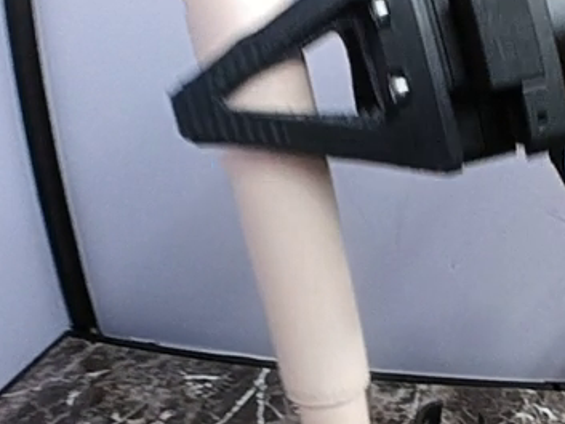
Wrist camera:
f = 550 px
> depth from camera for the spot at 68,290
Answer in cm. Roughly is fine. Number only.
75
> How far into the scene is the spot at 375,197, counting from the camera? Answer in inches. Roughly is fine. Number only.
23
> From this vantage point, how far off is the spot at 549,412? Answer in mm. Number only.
483
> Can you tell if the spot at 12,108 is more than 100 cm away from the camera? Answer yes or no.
no
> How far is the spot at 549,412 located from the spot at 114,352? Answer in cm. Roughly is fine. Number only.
52
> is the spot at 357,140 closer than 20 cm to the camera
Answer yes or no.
yes
